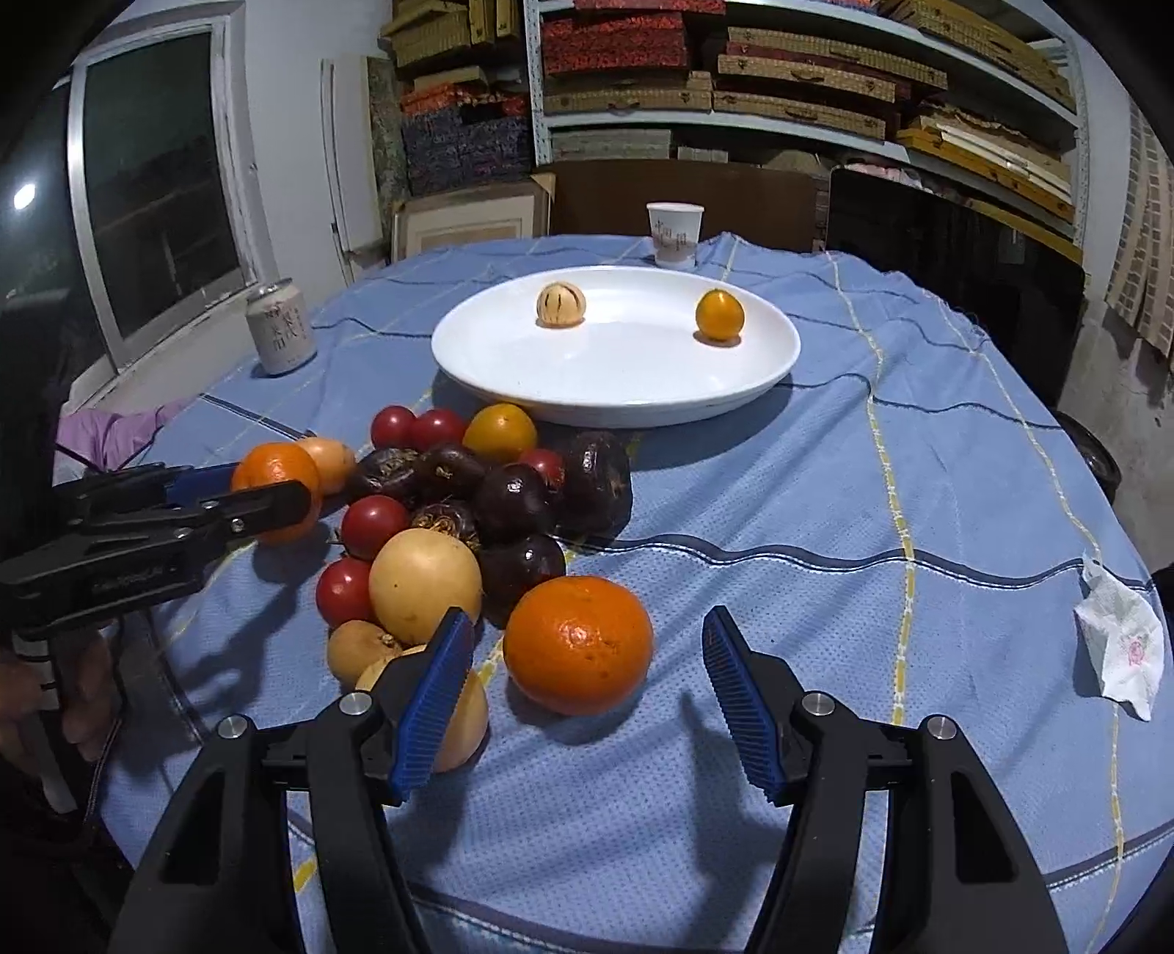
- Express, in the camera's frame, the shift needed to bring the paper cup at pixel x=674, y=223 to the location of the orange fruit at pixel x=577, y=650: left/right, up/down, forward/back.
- 10.9 cm to the left, 38.6 cm down, 35.9 cm back
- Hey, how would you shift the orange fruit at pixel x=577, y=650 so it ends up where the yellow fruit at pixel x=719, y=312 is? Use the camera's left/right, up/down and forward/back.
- 9.9 cm to the right, 17.9 cm up, 18.3 cm forward
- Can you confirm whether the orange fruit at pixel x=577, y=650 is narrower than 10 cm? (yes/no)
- yes
